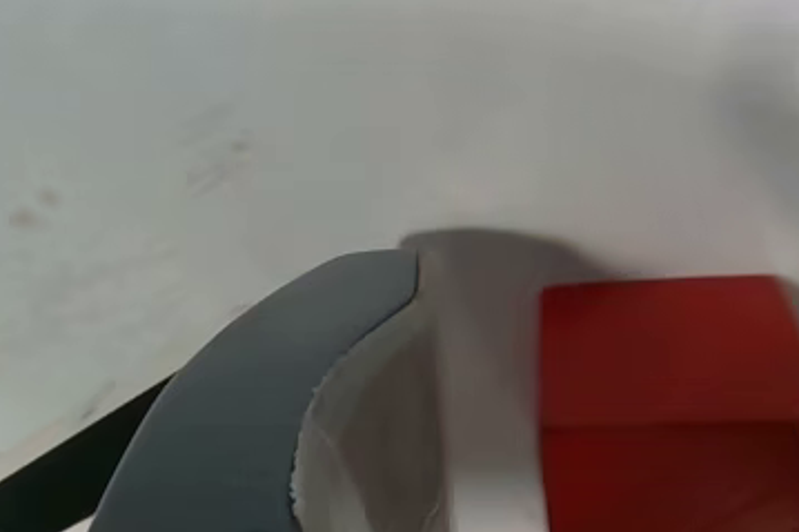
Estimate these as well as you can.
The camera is 135 millimeters above the work surface.
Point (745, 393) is 34 millimeters above the work surface.
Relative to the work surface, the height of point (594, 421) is 39 millimeters.
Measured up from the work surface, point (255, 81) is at 0 millimeters.
